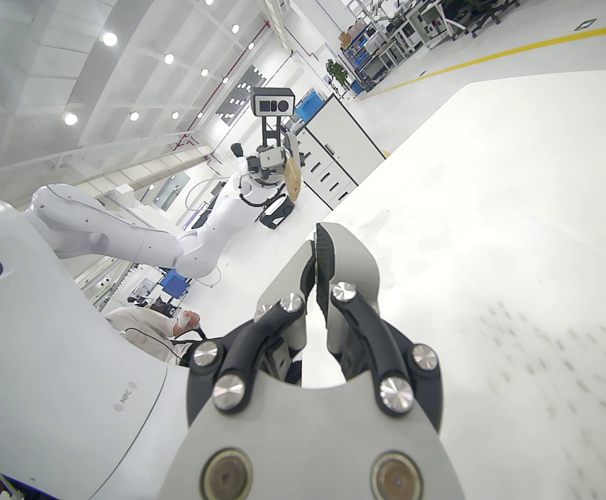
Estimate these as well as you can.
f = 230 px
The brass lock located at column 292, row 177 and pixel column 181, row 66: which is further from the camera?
Pixel column 181, row 66.
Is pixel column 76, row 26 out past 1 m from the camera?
Yes.
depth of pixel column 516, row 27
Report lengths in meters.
2.04 m.
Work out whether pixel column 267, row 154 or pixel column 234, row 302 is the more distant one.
Pixel column 234, row 302.
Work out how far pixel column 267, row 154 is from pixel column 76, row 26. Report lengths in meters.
3.88 m.
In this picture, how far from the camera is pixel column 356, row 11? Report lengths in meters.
4.61 m.
